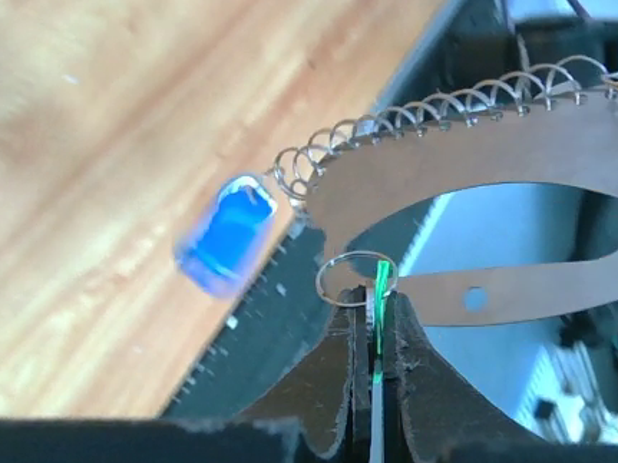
Input: Please report the distance between the lens and the surface at [144, 238]. [centimeters]
Output: Along the camera's viewing axis, the surface at [144, 238] is 34.0 cm out.
Input: Looking at this photo, what's the depth of the surface at [122, 161], in centimeters?
Output: Measured from the camera, the surface at [122, 161] is 32.6 cm away.
Input: Of the surface at [508, 72] and the surface at [271, 240], is the latter farther from the camera? Answer yes or no.
Output: no
Input: Camera distance of the surface at [324, 111], in centimeters?
Output: Measured from the camera, the surface at [324, 111] is 43.5 cm away.
Input: Could you estimate how far the surface at [311, 53] is from the camera, in centimeters?
Output: The range from the camera to the surface at [311, 53] is 41.9 cm.
